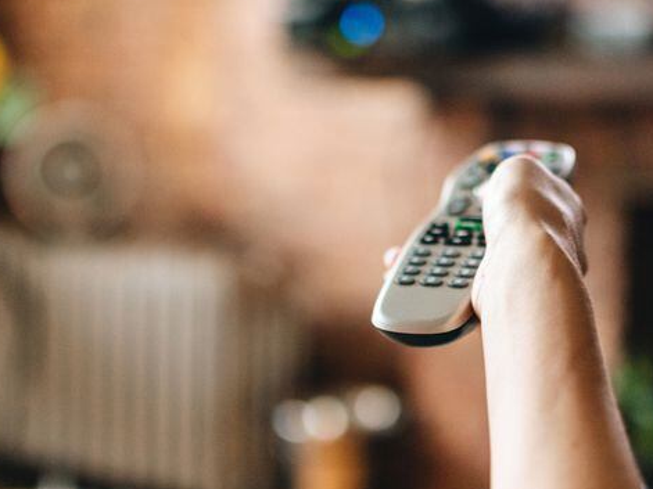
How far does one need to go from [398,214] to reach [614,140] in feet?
1.73

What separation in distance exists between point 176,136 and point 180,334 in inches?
23.2

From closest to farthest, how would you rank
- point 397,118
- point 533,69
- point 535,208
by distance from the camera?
point 535,208
point 533,69
point 397,118

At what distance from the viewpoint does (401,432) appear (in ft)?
9.39

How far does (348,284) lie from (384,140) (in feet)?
1.11

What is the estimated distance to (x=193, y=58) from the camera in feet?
10.5

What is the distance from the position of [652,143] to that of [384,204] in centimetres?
63

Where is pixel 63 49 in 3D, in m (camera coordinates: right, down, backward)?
(-0.68, -0.50, -3.45)

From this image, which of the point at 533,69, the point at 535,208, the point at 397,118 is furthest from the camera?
the point at 397,118

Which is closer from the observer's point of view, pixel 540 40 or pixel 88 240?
pixel 540 40

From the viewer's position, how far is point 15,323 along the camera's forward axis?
313 cm

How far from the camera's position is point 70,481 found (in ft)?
10.3

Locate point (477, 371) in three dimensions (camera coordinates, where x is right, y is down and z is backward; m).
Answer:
(0.31, 0.26, -2.69)

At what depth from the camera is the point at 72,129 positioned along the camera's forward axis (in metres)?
3.15

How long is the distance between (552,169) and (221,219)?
227 cm

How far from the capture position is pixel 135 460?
2.97 meters

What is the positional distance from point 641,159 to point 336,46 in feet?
2.06

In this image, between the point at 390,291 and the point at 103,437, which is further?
the point at 103,437

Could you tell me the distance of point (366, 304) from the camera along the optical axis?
9.58 feet

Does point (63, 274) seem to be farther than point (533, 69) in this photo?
Yes

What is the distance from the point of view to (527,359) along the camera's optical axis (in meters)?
0.66

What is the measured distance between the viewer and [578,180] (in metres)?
2.58

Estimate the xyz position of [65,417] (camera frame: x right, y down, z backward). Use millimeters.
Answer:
(-606, 405, -3083)
